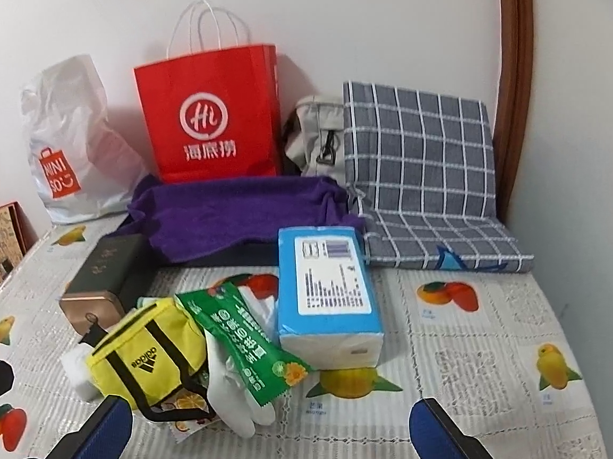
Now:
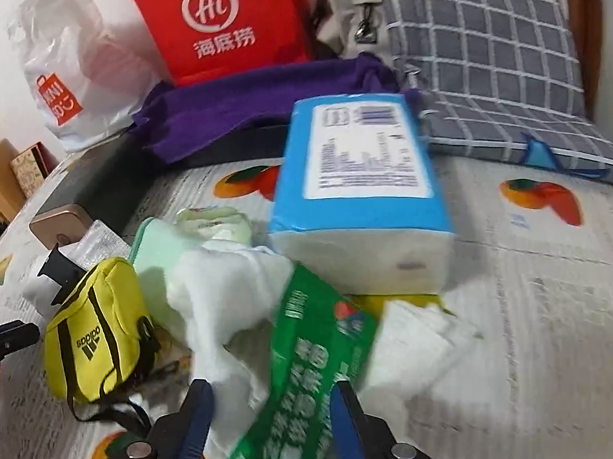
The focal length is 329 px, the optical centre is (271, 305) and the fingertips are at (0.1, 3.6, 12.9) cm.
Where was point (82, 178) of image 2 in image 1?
[108, 268]
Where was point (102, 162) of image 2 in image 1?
[125, 258]
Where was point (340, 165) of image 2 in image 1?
[317, 290]
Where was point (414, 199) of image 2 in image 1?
[362, 315]
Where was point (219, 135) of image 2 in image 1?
[218, 247]
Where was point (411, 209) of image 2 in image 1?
[360, 321]
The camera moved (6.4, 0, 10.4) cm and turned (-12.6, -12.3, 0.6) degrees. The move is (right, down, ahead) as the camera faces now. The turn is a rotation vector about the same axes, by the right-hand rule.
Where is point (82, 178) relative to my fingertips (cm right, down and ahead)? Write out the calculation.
Same point in image 1: (108, 268)
Lens distortion: too large to triangulate
Depth by eye ≈ 25.2 cm
Right of the camera ≈ -17.5 cm
Down from the camera ≈ -11.8 cm
From the fingertips = (right, down, depth) - fingertips = (-17.5, -11.8, 25.2) - (0.1, 3.6, 12.9) = (-17.6, -15.4, 12.3) cm
Between the fingers? no
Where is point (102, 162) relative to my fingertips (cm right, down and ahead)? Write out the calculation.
Same point in image 1: (125, 258)
Lens distortion: too large to triangulate
Depth by eye ≈ 25.8 cm
Right of the camera ≈ -15.8 cm
Down from the camera ≈ -13.4 cm
From the fingertips = (right, down, depth) - fingertips = (-15.8, -13.4, 25.8) - (0.1, 3.6, 12.9) = (-15.9, -17.0, 12.9) cm
Between the fingers? no
